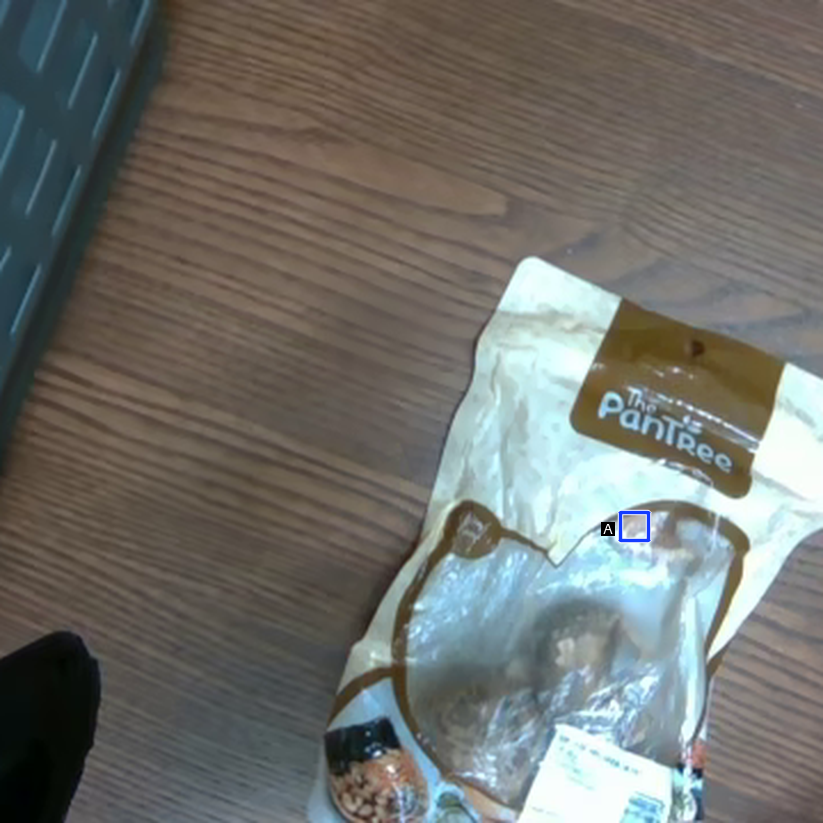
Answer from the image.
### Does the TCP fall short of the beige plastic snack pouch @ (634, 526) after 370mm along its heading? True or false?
false

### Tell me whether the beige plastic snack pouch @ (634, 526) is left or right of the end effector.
right

